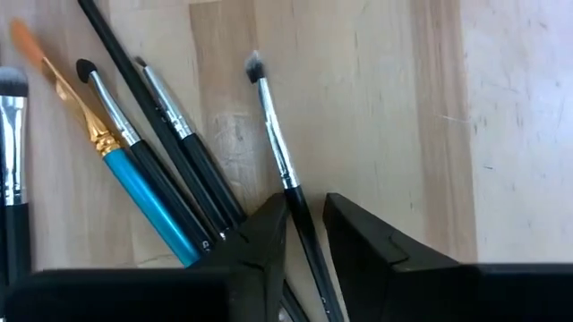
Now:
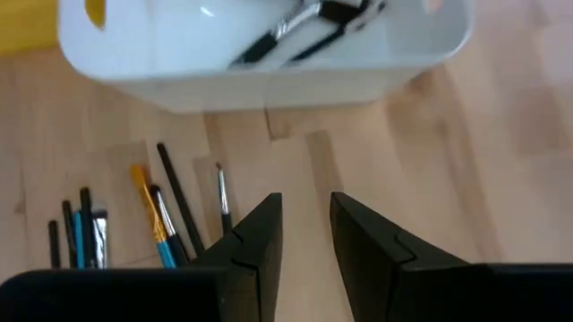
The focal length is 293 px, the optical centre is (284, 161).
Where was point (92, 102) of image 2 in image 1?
out of view
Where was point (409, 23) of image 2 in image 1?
out of view
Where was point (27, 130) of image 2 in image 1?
out of view
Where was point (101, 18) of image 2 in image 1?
out of view
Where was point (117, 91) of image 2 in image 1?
out of view
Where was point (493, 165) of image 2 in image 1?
out of view
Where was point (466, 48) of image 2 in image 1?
out of view
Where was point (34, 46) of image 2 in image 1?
out of view
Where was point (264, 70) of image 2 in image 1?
out of view
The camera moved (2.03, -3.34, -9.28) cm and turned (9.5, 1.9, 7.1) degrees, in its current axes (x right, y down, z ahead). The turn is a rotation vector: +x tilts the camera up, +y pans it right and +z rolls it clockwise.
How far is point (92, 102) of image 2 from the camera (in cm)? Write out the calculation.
Same point in image 1: out of view, so can't triangulate
Depth by eye ~ 21.0 cm
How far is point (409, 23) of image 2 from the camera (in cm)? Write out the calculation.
Same point in image 1: out of view, so can't triangulate
Depth by eye ~ 18.7 cm
